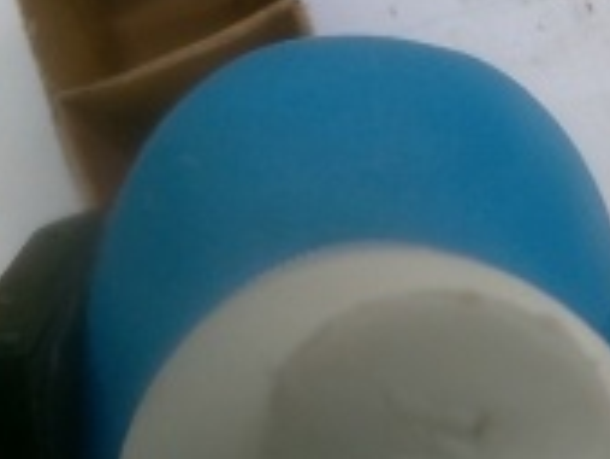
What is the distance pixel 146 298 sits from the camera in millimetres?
75

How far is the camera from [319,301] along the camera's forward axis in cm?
6.0

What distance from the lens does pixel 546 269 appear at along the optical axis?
7.6 centimetres

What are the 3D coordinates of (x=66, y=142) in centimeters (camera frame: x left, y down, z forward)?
(8.8, -3.2, 28.3)

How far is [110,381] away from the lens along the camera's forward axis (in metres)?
0.078

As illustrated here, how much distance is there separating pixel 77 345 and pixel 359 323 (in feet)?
0.119

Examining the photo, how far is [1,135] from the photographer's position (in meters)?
0.454

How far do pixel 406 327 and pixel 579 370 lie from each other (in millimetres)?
13

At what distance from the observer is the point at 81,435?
0.267ft

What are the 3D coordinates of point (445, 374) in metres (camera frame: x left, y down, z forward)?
(-0.010, 0.010, 0.058)

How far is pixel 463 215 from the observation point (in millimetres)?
73

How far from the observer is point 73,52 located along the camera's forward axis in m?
0.328

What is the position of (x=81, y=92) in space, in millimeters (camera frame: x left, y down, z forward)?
(82, -50, 279)

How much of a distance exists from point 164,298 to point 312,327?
2.0 cm

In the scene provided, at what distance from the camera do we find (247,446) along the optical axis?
0.189 feet
